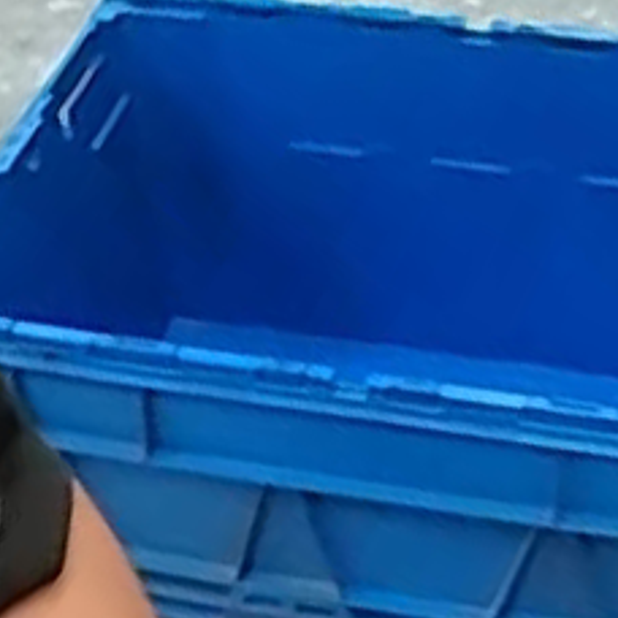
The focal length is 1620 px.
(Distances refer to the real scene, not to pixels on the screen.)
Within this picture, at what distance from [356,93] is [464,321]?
0.203m

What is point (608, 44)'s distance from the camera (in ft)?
3.868

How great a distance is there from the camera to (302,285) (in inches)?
53.86

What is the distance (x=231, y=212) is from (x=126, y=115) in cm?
11.9

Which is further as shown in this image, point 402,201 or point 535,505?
point 402,201

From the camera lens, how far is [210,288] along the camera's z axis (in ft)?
4.569

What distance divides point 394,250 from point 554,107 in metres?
0.185

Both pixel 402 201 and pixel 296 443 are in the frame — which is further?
pixel 402 201

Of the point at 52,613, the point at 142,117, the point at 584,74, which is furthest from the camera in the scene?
the point at 142,117

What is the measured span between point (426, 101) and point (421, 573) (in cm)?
42.7

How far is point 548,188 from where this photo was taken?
1.244 metres

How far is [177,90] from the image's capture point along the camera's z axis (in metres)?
1.333

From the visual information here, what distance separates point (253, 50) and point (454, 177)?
0.625ft

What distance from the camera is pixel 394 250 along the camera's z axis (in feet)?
4.320

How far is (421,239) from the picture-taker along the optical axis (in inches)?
51.39

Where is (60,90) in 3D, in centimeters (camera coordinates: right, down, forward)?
(-18.7, -16.5, 123.8)

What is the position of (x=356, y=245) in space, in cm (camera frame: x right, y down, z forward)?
(3.9, -5.2, 133.0)

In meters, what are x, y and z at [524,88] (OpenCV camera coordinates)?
(0.164, -0.168, 1.221)

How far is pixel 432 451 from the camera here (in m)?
0.919

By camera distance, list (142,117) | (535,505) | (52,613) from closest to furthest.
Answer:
(52,613)
(535,505)
(142,117)

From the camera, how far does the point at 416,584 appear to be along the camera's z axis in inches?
38.65

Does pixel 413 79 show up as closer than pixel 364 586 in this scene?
No

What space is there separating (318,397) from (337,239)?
0.430 metres
